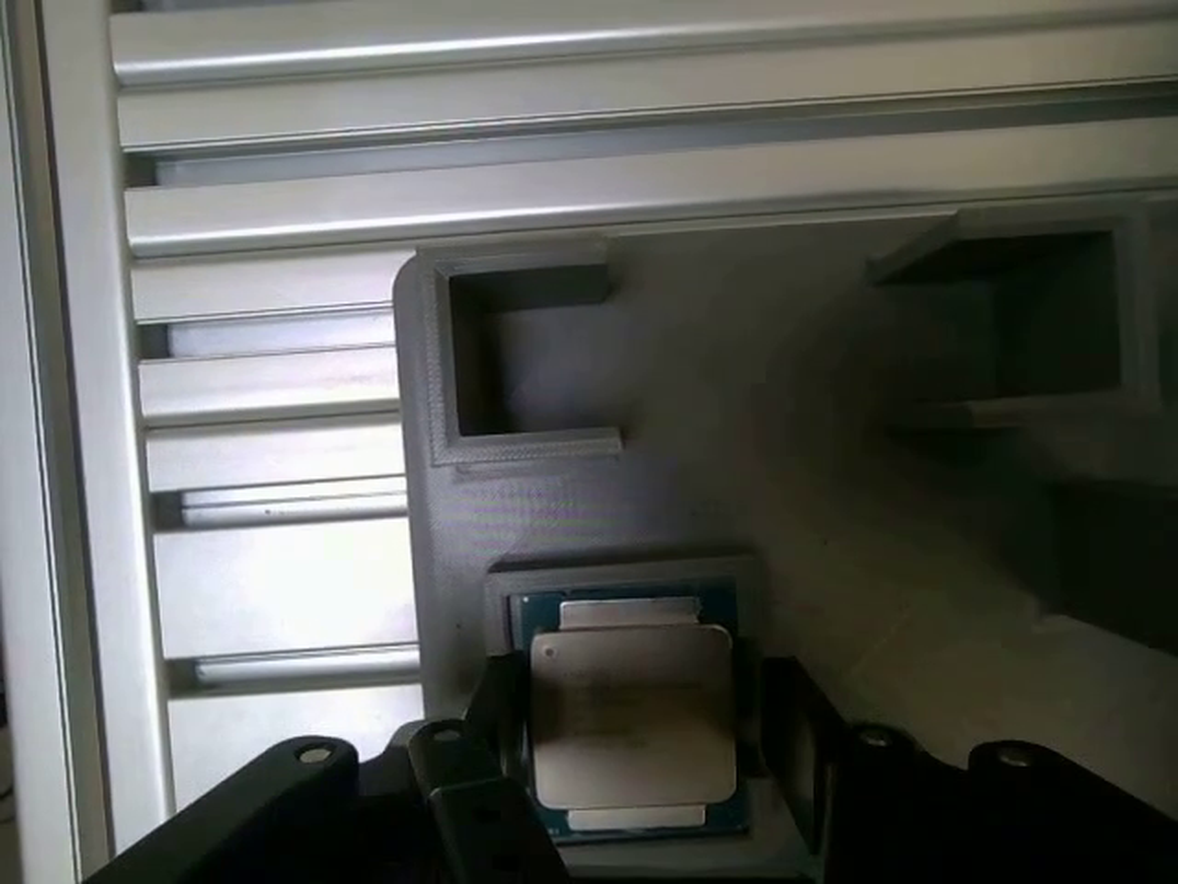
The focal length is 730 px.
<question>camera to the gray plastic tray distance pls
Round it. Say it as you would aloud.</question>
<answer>six inches</answer>
